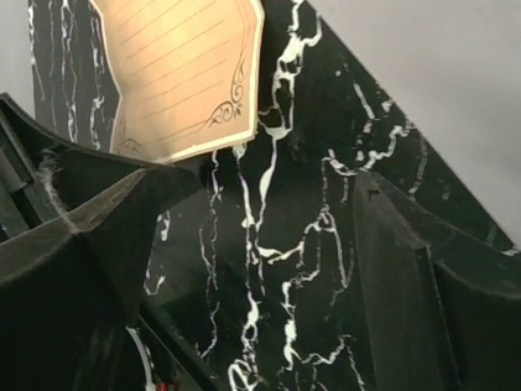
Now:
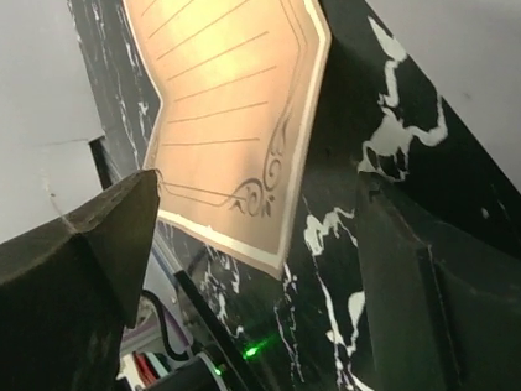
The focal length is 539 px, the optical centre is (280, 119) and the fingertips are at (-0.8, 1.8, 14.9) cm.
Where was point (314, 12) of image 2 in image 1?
[255, 2]
